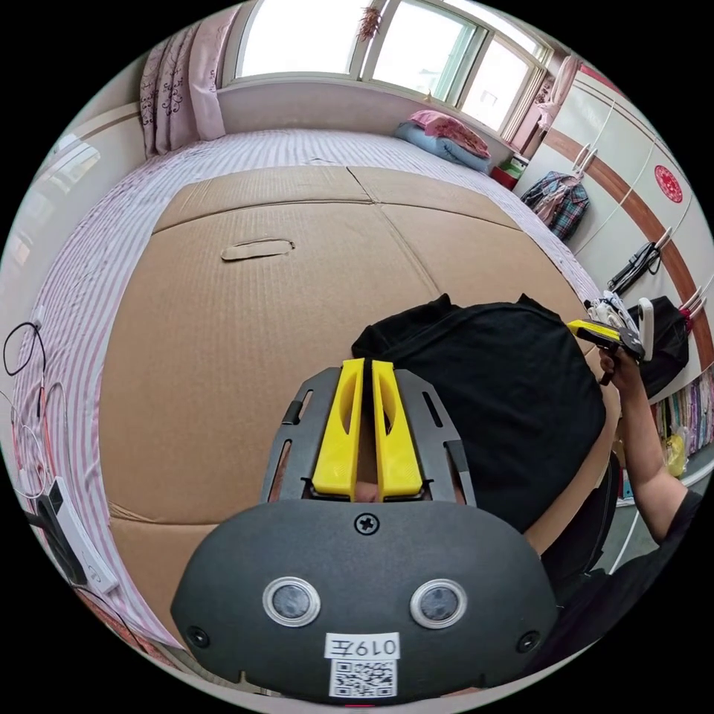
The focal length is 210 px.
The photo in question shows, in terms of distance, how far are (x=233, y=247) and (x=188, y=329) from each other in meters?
0.320

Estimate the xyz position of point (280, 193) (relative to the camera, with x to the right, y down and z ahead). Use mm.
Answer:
(-362, -783, 722)

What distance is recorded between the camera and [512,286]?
2.488 feet

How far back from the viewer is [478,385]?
49.0 cm

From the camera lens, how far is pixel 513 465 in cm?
41.2

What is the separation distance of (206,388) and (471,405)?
1.984 feet

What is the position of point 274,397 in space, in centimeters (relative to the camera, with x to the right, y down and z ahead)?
(-17.4, 6.4, 39.8)

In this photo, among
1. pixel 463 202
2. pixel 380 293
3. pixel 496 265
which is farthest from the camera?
pixel 463 202

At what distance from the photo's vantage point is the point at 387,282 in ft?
1.930

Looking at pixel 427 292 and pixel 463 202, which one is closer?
pixel 427 292

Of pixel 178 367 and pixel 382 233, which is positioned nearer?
pixel 178 367

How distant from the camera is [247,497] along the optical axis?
309 millimetres

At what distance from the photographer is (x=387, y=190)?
890 mm

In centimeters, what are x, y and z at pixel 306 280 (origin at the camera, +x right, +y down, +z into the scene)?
(-14.8, -23.3, 53.4)

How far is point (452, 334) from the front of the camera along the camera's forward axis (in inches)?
21.24

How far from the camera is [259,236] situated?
57.9 centimetres

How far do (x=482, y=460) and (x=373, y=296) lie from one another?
500mm

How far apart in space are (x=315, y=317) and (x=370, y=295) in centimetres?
16.7

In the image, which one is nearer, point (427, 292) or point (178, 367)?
point (178, 367)

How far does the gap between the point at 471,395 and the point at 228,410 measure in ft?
1.803

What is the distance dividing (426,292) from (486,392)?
34.0cm

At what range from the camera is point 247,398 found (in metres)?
0.386

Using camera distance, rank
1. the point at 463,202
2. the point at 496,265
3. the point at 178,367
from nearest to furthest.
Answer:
the point at 178,367 < the point at 496,265 < the point at 463,202
